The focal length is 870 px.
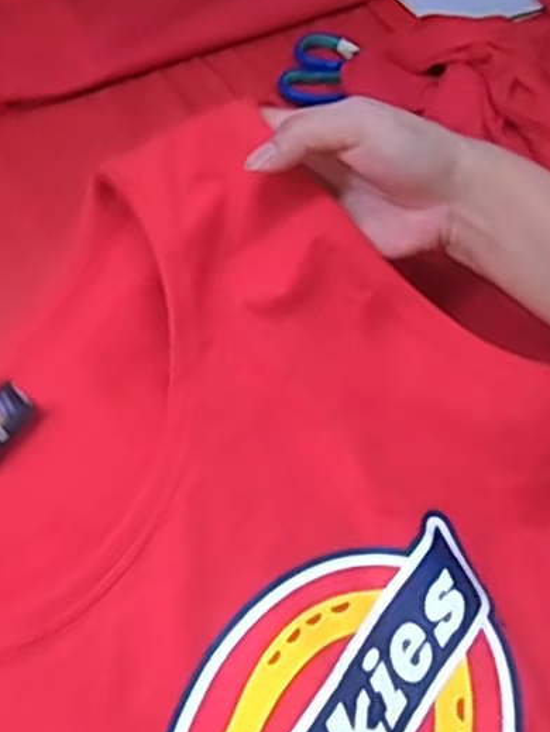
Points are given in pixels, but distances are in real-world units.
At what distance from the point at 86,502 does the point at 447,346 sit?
0.19 meters

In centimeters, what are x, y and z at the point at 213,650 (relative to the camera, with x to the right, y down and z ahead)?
(-2.6, 12.0, 37.1)

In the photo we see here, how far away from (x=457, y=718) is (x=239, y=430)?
0.16 m

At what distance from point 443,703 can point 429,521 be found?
81mm

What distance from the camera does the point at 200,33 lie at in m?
0.66

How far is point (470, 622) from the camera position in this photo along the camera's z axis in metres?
0.41

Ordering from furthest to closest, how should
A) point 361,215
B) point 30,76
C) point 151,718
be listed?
point 30,76 > point 361,215 > point 151,718

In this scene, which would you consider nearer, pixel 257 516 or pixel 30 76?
pixel 257 516

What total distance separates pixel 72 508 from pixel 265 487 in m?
0.09

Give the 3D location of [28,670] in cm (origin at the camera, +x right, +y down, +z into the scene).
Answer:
(-9.7, 12.0, 34.4)

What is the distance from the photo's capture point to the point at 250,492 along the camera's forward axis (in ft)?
1.32

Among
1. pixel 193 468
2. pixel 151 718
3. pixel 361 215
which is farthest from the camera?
pixel 361 215

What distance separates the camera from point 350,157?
405mm

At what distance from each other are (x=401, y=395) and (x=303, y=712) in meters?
0.15

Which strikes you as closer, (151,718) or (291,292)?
(151,718)

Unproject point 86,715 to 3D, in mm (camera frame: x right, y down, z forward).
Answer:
(-74, 137, 343)

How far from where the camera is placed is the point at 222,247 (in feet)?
1.39

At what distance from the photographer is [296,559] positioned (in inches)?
15.69

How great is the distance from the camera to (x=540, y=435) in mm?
432

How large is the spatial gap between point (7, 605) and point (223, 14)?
488 mm

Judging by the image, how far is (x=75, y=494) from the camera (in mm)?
381

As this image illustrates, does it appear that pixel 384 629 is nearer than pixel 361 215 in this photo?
Yes

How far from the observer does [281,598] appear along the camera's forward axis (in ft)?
1.28
